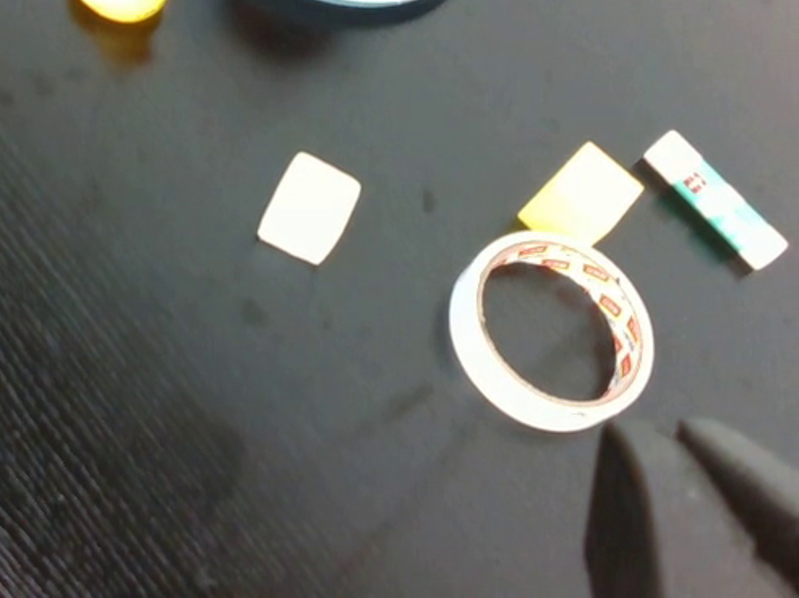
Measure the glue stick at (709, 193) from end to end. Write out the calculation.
Physical size: about 8.8 cm
Endpoints: (657, 141), (774, 258)
Size in pixels = sqrt((774 - 657)^2 + (258 - 141)^2) = 165 px
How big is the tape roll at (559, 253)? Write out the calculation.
Physical size: about 9.6 cm
Endpoints: (476, 257), (626, 407)
Size in pixels = sqrt((626 - 476)^2 + (407 - 257)^2) = 212 px
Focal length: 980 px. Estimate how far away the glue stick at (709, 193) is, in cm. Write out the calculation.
Distance = focal length * physical size / size in pixels = 980 * 8.8 / 165 = 52.3 cm
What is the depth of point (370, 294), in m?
0.470
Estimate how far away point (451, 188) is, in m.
0.514
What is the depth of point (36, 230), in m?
0.440
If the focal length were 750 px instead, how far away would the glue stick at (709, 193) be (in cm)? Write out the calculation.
Distance = focal length * physical size / size in pixels = 750 * 8.8 / 165 = 40.0 cm
